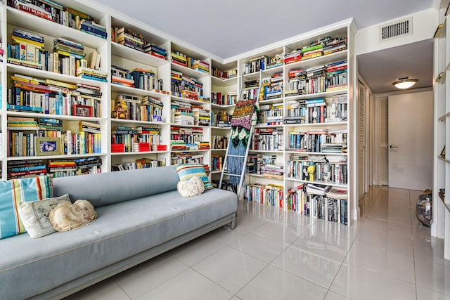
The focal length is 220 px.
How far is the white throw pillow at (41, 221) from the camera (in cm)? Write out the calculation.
Opposite edges: (17, 210), (70, 201)
Real span: about 34.9 cm
Apparent span = sqrt((70 - 17)^2 + (210 - 201)^2) = 54 px
Depth = focal length * real span / apparent span = 220 * 34.9 / 54 = 142.2 cm
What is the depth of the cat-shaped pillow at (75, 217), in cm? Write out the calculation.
Opposite edges: (50, 221), (94, 208)
Real span: about 32.4 cm
Apparent span = sqrt((94 - 50)^2 + (221 - 208)^2) = 46 px
Depth = focal length * real span / apparent span = 220 * 32.4 / 46 = 155.0 cm
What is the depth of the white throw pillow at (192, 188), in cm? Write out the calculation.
Opposite edges: (177, 191), (203, 183)
Real span: about 30.2 cm
Apparent span = sqrt((203 - 177)^2 + (191 - 183)^2) = 27 px
Depth = focal length * real span / apparent span = 220 * 30.2 / 27 = 246.1 cm
